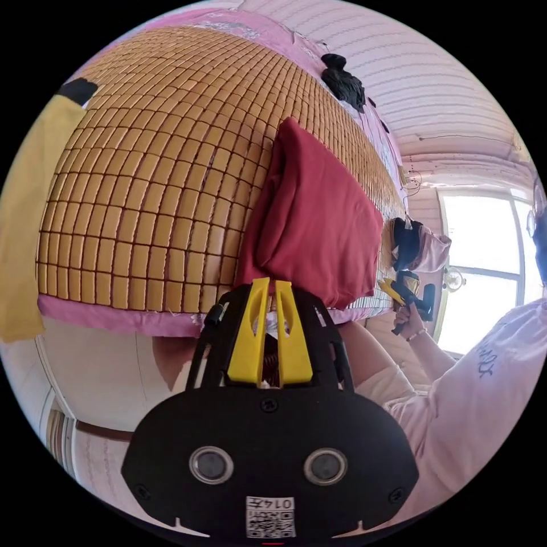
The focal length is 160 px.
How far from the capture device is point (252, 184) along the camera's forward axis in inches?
8.62

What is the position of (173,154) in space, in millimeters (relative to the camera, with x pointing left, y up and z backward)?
(133, 162, -144)

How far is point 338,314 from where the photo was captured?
415 mm

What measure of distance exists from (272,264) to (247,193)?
4.47 inches

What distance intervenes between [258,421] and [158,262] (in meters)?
0.191

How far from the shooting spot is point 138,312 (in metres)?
0.151

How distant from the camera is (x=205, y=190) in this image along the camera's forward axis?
0.587 ft

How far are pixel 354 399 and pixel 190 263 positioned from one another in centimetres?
20.1

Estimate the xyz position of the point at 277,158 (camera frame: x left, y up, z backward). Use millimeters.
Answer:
(-2, 204, -226)

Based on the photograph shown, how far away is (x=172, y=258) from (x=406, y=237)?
922mm

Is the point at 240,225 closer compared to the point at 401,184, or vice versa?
the point at 240,225

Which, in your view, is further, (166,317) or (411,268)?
(411,268)

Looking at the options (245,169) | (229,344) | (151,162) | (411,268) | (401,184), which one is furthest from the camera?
(401,184)

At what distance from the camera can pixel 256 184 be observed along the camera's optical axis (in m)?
0.222

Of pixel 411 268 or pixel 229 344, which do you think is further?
pixel 411 268

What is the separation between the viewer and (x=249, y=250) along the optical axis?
8.46 inches

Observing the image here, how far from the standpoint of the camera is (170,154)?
14.2 cm

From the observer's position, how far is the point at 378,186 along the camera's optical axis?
0.566 metres

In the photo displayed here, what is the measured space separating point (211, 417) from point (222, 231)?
203mm

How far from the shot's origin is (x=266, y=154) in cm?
22.5

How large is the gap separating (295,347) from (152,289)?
18.0cm

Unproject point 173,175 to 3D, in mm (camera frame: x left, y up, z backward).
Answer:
(129, 130, -152)

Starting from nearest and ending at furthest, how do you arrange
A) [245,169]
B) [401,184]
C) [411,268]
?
1. [245,169]
2. [411,268]
3. [401,184]
